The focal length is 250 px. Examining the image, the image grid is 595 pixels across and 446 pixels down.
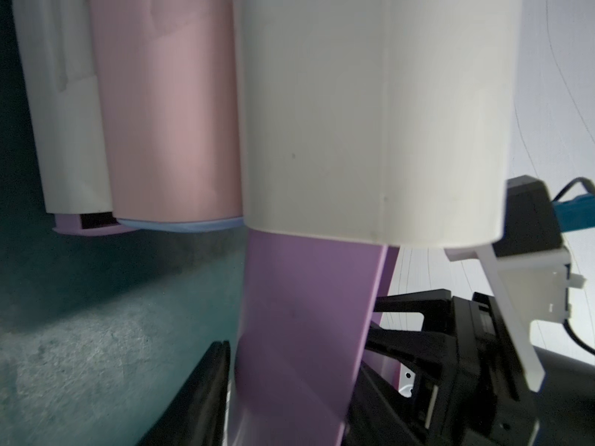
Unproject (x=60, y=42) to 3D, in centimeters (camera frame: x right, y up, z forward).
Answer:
(-8.7, 6.2, 8.3)

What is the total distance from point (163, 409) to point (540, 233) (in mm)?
294

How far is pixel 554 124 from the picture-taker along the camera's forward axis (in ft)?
1.838

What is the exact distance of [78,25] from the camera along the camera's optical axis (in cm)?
8.2

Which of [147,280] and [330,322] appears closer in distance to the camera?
[330,322]

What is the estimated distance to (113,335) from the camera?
17.8 centimetres

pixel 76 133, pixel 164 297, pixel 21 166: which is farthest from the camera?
pixel 164 297

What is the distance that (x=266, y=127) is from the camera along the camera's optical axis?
5.7 centimetres

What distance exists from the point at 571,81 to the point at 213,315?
79.1 cm

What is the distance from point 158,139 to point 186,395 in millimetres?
68

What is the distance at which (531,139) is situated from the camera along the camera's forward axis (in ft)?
1.886

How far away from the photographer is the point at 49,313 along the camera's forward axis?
145 mm

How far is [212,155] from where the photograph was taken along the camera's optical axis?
0.231 ft

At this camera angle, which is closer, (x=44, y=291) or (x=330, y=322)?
(x=330, y=322)

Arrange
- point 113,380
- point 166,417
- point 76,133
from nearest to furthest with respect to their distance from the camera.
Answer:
point 166,417 < point 76,133 < point 113,380

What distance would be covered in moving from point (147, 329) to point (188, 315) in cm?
4.1

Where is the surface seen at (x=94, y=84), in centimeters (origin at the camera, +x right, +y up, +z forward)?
(-7.3, 4.7, 8.4)

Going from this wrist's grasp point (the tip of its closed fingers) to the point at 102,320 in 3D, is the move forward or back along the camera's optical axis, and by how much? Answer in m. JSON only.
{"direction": "forward", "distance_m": 0.075}

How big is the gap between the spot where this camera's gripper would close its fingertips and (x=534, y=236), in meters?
0.130

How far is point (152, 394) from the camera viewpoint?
8.15 inches

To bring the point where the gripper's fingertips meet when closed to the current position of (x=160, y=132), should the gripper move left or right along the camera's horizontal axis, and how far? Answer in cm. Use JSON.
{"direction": "left", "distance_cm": 3.3}

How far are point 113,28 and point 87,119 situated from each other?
0.034 meters

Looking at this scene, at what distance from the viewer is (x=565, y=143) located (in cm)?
56.0

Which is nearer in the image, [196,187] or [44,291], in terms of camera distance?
[196,187]

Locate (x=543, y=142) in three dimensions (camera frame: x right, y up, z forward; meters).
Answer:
(0.522, 0.162, 0.569)

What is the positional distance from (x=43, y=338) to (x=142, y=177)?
5.94 inches

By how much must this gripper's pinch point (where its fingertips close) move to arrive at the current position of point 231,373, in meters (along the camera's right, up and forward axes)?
(-0.018, -0.004, -0.004)
